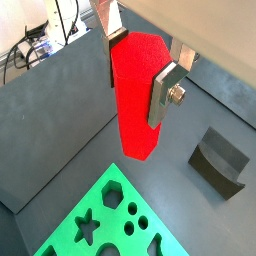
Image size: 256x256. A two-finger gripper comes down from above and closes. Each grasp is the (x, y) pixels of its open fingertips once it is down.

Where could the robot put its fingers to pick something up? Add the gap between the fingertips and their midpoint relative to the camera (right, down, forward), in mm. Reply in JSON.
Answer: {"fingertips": [[199, 174], [208, 154]], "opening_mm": 59, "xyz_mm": [214, 72, 421]}

